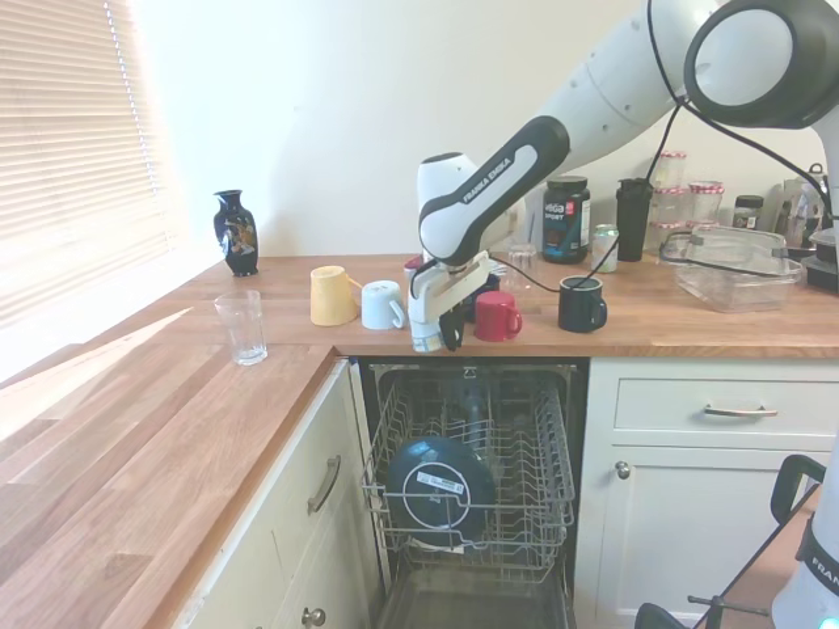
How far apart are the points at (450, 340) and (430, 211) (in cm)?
31.1
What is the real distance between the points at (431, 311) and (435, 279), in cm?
5.3
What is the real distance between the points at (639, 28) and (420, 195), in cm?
38.3
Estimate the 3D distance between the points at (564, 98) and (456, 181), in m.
0.231
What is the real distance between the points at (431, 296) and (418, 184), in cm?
18.0
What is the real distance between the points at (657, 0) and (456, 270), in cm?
46.3
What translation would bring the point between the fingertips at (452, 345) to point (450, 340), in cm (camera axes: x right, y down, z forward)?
-0.6, -1.1, -1.9
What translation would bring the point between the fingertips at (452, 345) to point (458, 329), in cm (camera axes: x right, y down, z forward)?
0.8, -3.0, -2.1
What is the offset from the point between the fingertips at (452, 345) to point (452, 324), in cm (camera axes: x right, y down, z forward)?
-0.3, -4.0, -4.0
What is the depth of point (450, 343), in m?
0.965
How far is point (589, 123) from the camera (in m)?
0.584
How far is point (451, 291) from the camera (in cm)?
89.6
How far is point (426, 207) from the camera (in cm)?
72.7
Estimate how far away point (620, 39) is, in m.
0.545
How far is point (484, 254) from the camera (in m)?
0.939
